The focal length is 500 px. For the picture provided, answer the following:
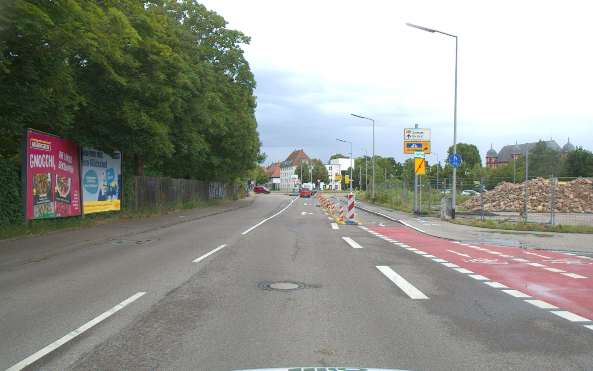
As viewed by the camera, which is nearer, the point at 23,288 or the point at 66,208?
the point at 23,288

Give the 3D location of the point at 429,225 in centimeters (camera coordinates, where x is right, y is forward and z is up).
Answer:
(530, 2055, -168)

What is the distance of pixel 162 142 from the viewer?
20009 mm

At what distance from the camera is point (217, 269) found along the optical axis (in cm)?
877

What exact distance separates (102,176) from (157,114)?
11.7ft

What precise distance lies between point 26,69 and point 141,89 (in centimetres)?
683

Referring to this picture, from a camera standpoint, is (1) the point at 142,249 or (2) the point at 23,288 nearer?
(2) the point at 23,288

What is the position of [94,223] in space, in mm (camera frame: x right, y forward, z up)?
(-7569, 18256, -1414)

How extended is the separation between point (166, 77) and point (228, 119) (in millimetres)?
18709

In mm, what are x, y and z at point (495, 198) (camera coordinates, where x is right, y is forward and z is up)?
(13946, 35791, -1093)

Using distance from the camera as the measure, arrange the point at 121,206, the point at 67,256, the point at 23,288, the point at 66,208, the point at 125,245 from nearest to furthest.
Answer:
the point at 23,288 → the point at 67,256 → the point at 125,245 → the point at 66,208 → the point at 121,206

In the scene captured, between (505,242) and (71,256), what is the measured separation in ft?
38.1

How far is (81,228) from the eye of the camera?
16682mm

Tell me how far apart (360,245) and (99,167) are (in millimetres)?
12498

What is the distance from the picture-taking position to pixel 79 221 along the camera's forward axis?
17640 mm

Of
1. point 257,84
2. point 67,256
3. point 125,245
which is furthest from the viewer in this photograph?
point 257,84

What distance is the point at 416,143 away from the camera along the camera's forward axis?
29379mm

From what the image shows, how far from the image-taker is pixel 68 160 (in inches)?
700

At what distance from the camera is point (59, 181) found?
17.1 m

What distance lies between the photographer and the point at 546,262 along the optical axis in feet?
33.7

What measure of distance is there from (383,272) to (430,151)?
22070 millimetres

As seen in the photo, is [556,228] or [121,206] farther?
[121,206]

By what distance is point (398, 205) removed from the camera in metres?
37.0
